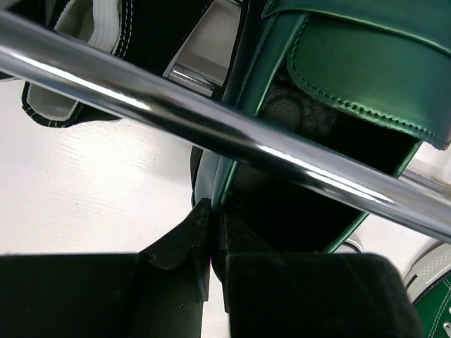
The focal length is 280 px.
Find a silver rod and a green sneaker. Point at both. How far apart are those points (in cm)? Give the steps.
Silver rod: at (57, 63), depth: about 8.0 cm
Green sneaker: at (428, 279), depth: about 30.0 cm
Difference in the image plane: about 30.9 cm
Depth difference = 30.0 - 8.0 = 22.0 cm
Distance = sqrt(difference in the image plane^2 + depth difference^2) = sqrt(30.9^2 + 22.0^2) = 37.9 cm
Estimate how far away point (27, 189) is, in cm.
24.7
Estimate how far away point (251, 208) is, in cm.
17.9
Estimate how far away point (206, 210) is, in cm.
12.0
